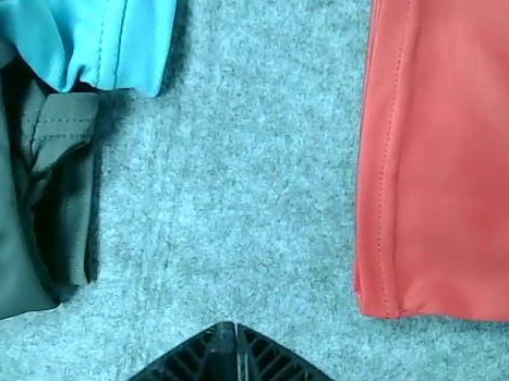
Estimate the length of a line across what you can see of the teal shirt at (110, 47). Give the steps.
Actual size ≈ 5.6 cm
Endpoints: (16, 47), (168, 47)
Size in the image = 168 - 16 = 152 px
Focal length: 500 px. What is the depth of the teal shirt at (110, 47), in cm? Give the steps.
Depth = focal length × actual size / size in the image = 500 × 5.6 / 152 = 18.4 cm
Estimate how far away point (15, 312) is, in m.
0.212
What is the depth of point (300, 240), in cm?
21.8
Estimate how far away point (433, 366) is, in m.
0.220
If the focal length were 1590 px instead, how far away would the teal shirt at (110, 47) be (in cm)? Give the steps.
Depth = focal length × actual size / size in the image = 1590 × 5.6 / 152 = 58.6 cm
